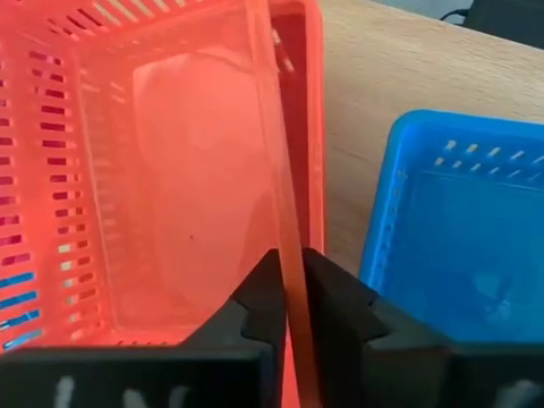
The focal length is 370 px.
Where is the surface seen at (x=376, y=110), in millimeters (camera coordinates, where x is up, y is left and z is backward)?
(48, -53, -187)

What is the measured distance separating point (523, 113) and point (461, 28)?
49mm

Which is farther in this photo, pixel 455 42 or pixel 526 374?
pixel 455 42

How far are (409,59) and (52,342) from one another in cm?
21.6

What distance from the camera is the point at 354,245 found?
0.19 metres

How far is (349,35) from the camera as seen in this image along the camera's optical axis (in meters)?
0.19

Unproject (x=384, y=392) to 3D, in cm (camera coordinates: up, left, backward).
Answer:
(-2.7, -1.6, -5.3)

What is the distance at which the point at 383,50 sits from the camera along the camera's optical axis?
7.26 inches

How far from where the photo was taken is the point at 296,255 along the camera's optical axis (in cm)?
8.0

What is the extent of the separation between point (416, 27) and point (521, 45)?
0.154ft

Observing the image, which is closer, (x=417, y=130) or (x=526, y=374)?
(x=526, y=374)

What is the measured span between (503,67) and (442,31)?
0.03 meters

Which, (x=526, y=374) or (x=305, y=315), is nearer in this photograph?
(x=526, y=374)

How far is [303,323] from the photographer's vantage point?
82 mm

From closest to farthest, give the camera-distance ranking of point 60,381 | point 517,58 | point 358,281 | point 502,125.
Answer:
point 60,381 < point 358,281 < point 502,125 < point 517,58

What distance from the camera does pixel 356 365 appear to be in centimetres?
6.3

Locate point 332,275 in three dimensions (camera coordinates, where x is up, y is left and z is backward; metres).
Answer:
(-0.016, -0.014, -0.082)

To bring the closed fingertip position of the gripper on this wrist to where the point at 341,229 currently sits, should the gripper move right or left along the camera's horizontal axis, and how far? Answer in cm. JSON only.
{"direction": "right", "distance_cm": 3.1}

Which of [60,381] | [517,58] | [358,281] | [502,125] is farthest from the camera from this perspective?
[517,58]

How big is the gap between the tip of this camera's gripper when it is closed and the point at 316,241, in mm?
21

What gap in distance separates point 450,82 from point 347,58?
0.169ft

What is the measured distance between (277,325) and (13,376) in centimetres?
3.8

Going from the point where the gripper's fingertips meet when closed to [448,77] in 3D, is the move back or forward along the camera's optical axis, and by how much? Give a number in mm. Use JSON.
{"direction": "forward", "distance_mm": 67}

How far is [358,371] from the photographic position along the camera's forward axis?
0.06 metres

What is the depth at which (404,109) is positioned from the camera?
18.3cm

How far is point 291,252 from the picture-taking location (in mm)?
80

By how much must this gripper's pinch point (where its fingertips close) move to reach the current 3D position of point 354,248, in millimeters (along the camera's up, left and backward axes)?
(-5, -37, -83)
